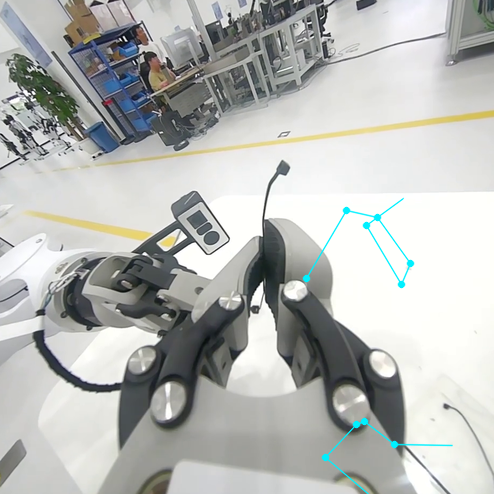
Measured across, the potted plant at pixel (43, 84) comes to 0.50 meters.
